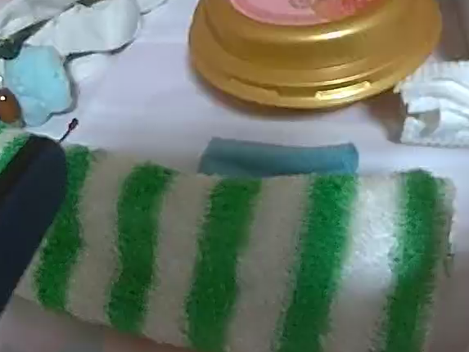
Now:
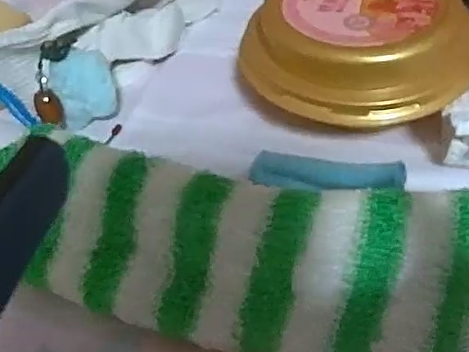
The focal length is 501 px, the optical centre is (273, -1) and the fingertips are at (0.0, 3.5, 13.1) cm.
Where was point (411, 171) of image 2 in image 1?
[363, 152]
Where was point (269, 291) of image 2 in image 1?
[214, 283]
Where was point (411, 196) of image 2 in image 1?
[358, 180]
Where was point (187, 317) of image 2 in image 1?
[136, 312]
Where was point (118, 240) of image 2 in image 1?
[66, 235]
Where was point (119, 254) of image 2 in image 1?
[68, 249]
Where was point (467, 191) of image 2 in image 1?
[420, 172]
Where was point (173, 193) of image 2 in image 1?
[115, 187]
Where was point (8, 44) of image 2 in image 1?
out of view
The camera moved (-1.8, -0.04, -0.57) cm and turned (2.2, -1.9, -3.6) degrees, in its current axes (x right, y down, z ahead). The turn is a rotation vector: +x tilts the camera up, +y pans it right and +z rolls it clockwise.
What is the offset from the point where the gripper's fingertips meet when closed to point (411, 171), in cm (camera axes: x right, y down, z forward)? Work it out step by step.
In image 1: (363, 152)
Lens distortion: too large to triangulate
Estimated depth ≈ 20.7 cm
Right of the camera ≈ 6.1 cm
Down from the camera ≈ 7.6 cm
Offset = (right, down, depth) − fingertips = (6.1, 7.6, 20.7) − (0.0, 3.5, 13.1) = (6.1, 4.1, 7.6) cm
Between the fingers? no
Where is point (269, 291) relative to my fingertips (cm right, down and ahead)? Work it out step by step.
In image 1: (214, 283)
Lens distortion: too large to triangulate
Estimated depth ≈ 13.7 cm
Right of the camera ≈ -0.1 cm
Down from the camera ≈ 9.1 cm
Offset = (right, down, depth) − fingertips = (-0.1, 9.1, 13.7) − (0.0, 3.5, 13.1) = (-0.1, 5.6, 0.6) cm
Between the fingers? no
